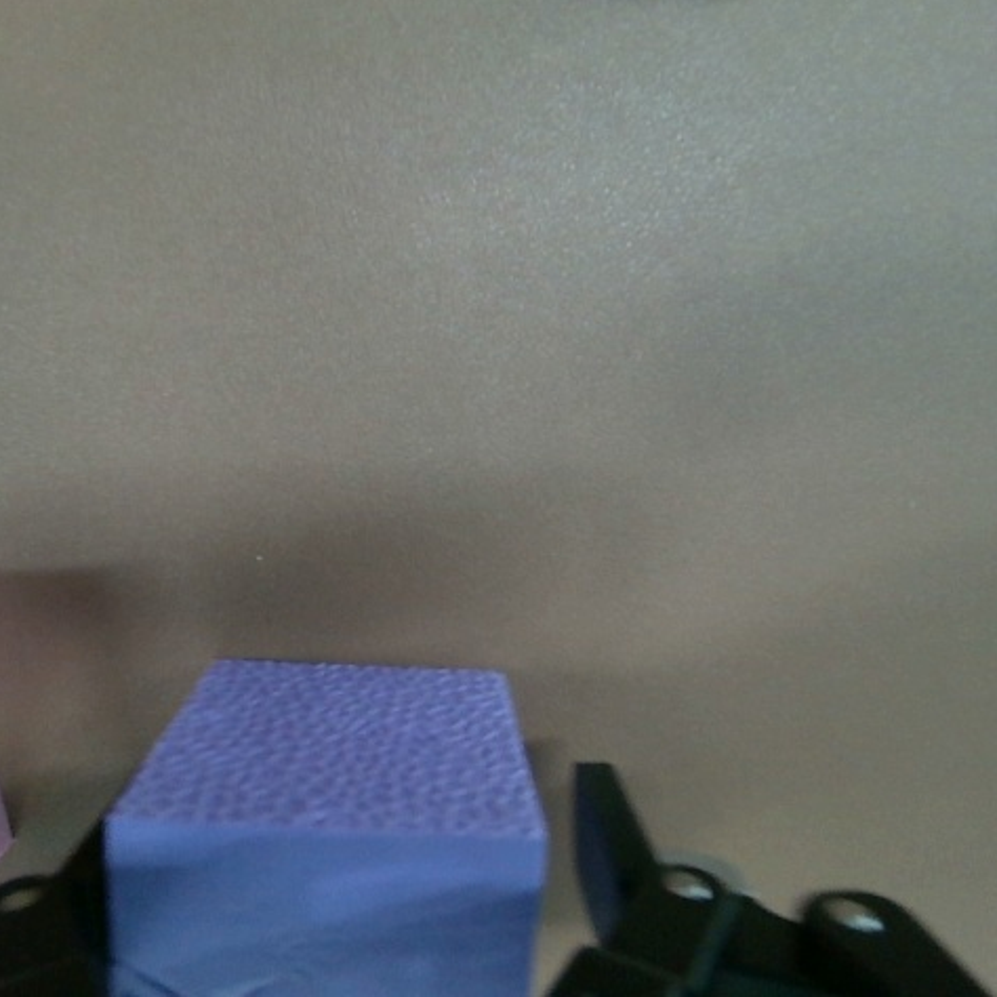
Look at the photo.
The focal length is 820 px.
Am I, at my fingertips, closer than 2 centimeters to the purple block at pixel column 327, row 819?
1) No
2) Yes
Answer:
1
